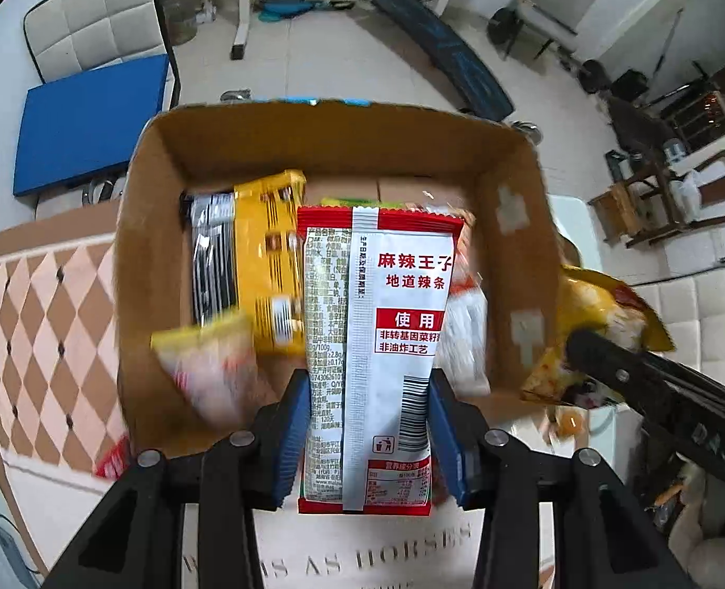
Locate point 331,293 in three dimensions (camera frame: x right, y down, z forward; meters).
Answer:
(-0.010, 0.000, 0.103)

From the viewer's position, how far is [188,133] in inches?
8.40

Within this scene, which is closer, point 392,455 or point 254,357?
point 392,455

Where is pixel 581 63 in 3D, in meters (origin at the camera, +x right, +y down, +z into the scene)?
(1.739, -1.834, 1.604)

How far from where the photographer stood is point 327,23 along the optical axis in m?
1.257

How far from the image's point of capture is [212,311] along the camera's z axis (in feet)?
0.789

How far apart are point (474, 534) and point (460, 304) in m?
0.285

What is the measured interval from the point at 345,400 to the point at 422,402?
0.087 feet

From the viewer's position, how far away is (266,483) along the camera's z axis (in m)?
0.065

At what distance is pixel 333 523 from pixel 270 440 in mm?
274

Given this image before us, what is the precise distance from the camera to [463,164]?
30.9 cm

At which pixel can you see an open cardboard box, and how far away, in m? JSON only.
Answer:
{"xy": [527, 261], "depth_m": 0.278}

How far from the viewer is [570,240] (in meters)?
0.354

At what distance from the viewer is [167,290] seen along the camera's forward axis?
0.240 meters

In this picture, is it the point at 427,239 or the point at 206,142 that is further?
the point at 206,142

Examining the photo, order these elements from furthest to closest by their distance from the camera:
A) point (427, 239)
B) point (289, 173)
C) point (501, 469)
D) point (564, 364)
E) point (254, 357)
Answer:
point (289, 173) > point (254, 357) > point (564, 364) > point (427, 239) > point (501, 469)

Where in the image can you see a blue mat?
(86,119)

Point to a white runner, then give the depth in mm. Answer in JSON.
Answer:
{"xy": [364, 566], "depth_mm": 264}

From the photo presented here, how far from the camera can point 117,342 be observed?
16.1 cm

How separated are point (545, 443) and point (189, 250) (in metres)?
0.462
